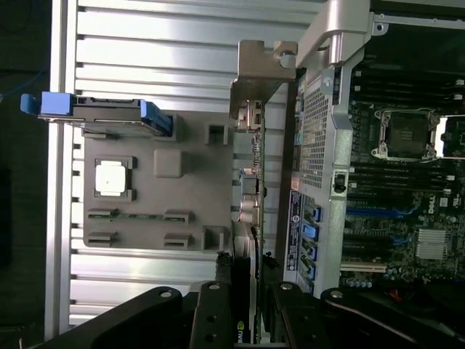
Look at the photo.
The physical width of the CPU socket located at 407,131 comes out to 80 mm.
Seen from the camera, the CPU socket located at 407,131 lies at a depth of 414 mm.
